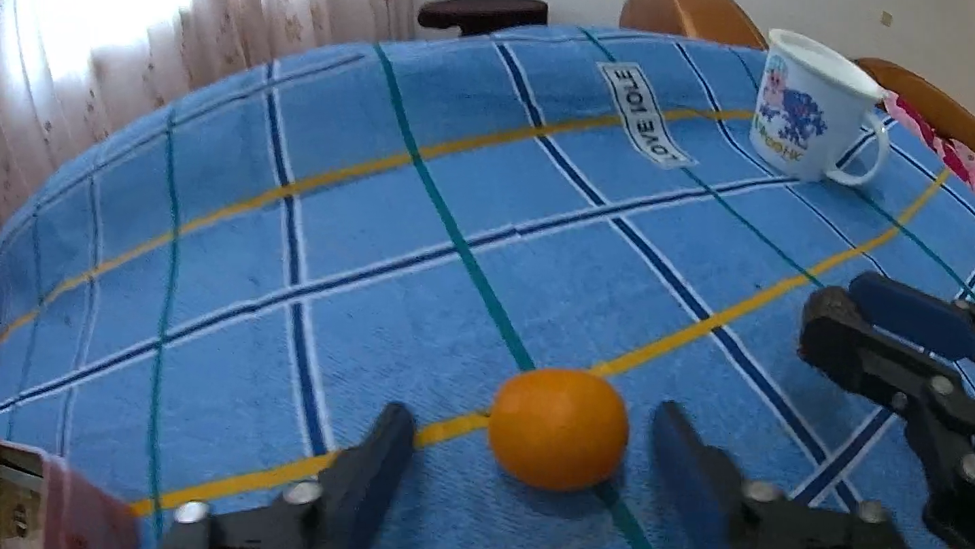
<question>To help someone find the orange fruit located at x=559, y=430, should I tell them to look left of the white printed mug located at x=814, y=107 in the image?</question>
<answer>yes</answer>
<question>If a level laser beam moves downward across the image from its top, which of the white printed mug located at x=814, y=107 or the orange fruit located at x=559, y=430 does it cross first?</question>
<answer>the white printed mug</answer>
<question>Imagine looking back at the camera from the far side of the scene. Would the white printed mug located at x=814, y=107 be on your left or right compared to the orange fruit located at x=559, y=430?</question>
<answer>left</answer>
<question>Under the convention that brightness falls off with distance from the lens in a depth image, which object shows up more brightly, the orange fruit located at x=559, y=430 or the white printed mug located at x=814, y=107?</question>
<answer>the orange fruit</answer>
